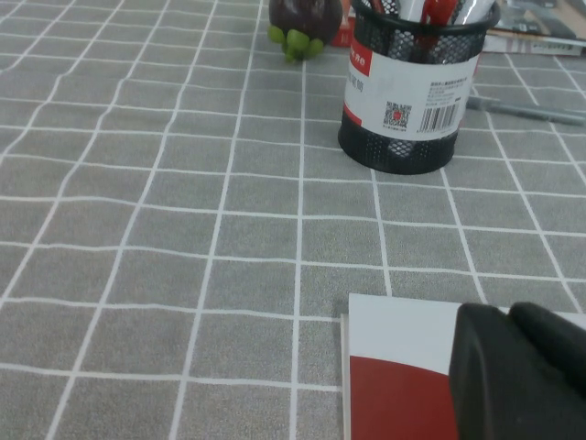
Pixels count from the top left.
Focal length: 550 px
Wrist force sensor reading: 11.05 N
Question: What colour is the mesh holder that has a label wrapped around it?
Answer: The mesh holder is black.

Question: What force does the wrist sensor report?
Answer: 11.05 N

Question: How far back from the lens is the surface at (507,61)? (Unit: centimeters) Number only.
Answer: 52.4

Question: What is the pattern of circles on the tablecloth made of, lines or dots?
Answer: It is a grid, not circles.

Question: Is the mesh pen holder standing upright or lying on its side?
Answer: The mesh pen holder is standing upright.

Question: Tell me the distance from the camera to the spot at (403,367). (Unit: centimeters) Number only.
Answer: 25.4

